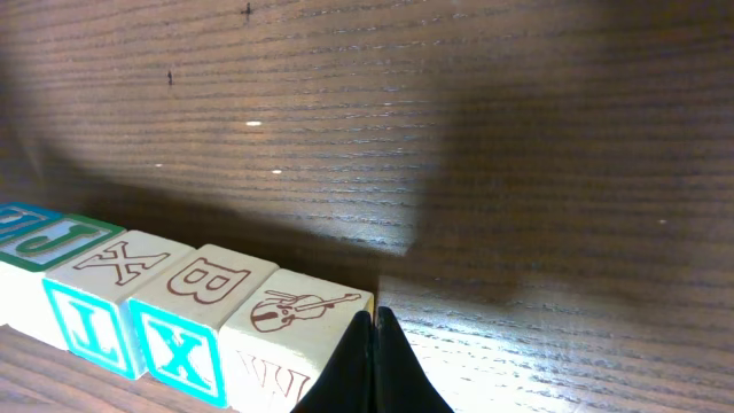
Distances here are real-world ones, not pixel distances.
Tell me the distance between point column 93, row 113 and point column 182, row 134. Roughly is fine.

4 cm

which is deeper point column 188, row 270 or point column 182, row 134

point column 182, row 134

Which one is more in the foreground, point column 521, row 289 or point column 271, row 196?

point column 521, row 289

